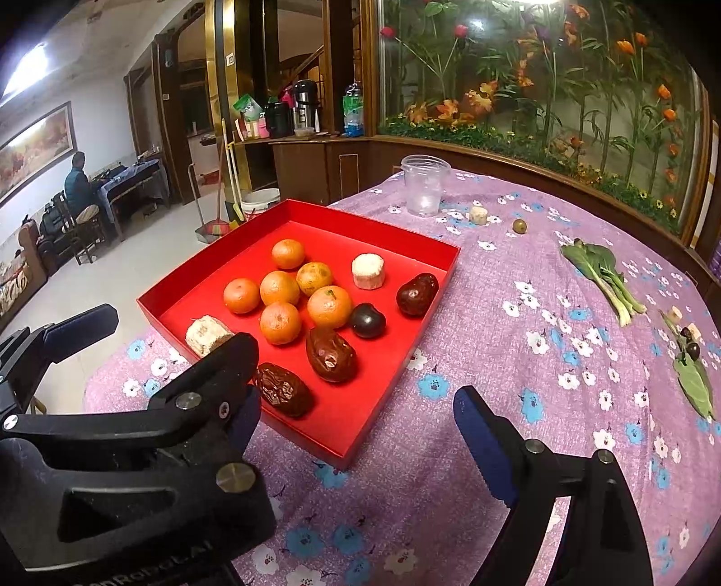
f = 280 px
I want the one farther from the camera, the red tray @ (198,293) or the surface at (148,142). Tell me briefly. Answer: The surface at (148,142), I'd say.
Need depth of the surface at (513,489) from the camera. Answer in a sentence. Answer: I'd say 53 mm.
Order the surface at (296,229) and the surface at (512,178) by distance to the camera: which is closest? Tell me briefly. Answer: The surface at (296,229), it seems.
